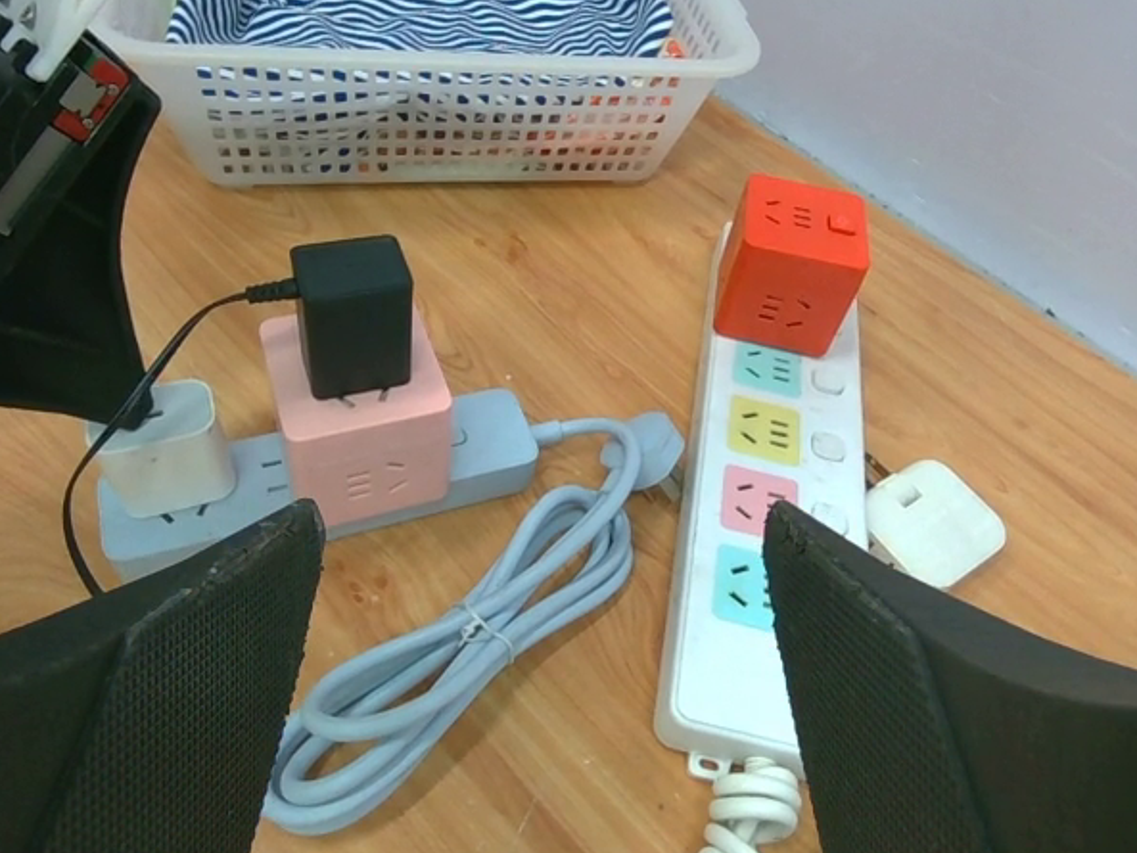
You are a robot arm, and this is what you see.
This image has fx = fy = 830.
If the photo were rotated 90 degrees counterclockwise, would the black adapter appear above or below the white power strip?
below

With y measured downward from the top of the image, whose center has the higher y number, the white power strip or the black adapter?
the white power strip

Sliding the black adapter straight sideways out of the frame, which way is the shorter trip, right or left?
left

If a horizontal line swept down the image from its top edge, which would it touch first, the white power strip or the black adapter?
the black adapter

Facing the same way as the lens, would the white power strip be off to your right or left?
right

